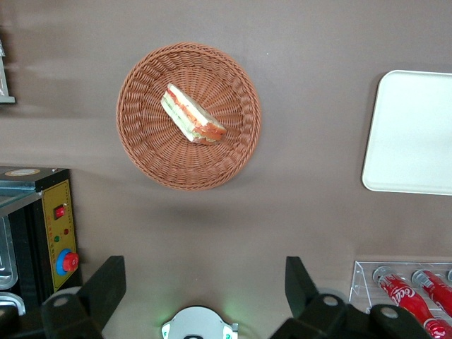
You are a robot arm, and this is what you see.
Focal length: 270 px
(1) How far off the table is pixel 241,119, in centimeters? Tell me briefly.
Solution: Relative to the table, the height of pixel 241,119 is 1.6 cm.
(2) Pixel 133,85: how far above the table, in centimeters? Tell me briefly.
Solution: Relative to the table, the height of pixel 133,85 is 4.3 cm.
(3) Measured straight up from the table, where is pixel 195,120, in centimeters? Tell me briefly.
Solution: Measured up from the table, pixel 195,120 is at 11.7 cm.
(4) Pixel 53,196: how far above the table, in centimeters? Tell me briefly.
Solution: Pixel 53,196 is 7.3 cm above the table.
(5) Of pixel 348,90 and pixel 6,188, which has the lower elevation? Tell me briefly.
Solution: The one that's lower is pixel 348,90.
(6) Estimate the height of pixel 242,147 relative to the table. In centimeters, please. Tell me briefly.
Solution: Pixel 242,147 is 3.5 cm above the table.
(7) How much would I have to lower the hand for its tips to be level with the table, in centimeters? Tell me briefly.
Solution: The fingertips are 47.0 cm off the table.
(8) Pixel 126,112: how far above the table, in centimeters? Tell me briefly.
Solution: Measured up from the table, pixel 126,112 is at 4.1 cm.
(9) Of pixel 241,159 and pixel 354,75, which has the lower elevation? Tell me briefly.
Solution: The one that's lower is pixel 354,75.
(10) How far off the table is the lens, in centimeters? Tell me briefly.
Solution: The camera is 61.7 cm above the table.
